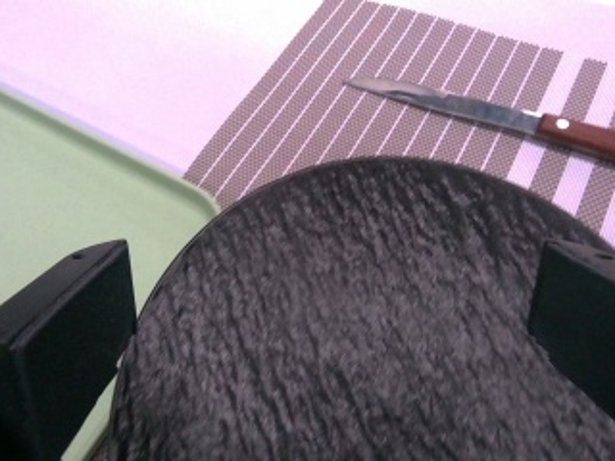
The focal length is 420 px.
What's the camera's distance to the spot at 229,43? The camera is 0.276 m from the spot at 229,43.
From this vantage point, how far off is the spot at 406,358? Approximately 0.162 m.
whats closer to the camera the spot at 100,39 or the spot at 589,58 The spot at 589,58, by the look of it.
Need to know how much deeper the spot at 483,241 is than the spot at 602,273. I'd say 0.100 m.
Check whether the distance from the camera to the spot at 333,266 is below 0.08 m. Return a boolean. false
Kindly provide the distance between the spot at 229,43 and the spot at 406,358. Around 0.227 m.
